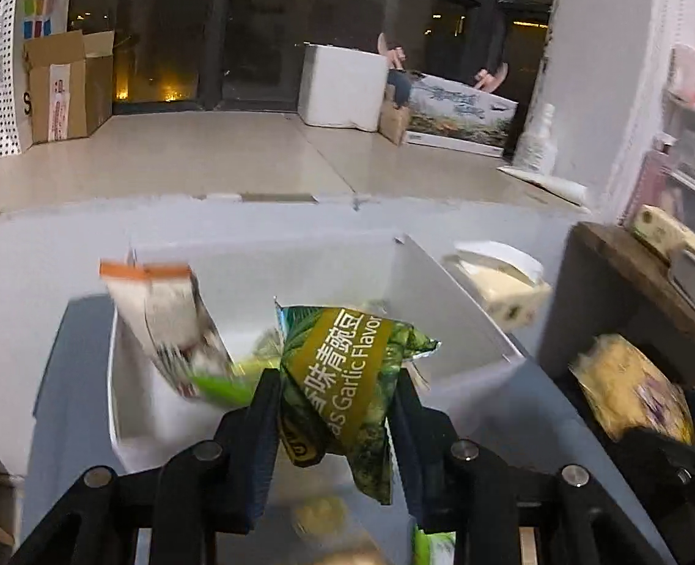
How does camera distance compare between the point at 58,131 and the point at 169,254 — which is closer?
the point at 169,254

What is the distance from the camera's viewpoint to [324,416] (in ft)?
0.345

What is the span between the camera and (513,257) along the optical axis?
43.6 centimetres

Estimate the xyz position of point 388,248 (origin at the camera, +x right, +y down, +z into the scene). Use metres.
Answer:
(0.046, -0.038, 0.419)

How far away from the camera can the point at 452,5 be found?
830 millimetres

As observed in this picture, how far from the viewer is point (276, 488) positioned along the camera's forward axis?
23.4cm

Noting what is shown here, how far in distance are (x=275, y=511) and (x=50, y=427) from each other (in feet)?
0.731

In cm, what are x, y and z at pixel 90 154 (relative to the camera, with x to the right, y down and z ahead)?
(-40.5, -20.4, 46.9)

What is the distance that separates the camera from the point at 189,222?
0.402 m

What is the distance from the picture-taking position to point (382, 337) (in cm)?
12.2

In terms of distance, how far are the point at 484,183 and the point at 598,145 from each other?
30.0 cm

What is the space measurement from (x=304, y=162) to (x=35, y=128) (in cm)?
53.7

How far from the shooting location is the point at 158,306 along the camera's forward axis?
0.726 feet

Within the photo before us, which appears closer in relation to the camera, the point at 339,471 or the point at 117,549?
the point at 117,549

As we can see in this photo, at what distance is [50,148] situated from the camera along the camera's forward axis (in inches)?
19.09

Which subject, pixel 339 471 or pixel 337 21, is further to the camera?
pixel 337 21

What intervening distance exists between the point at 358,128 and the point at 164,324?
681mm

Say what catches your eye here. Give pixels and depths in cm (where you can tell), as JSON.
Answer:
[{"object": "wooden shelf", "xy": [667, 311]}, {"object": "white storage box", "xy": [470, 342], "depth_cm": 32.1}, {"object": "green garlic pea bag", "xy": [349, 372], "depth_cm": 11.1}]
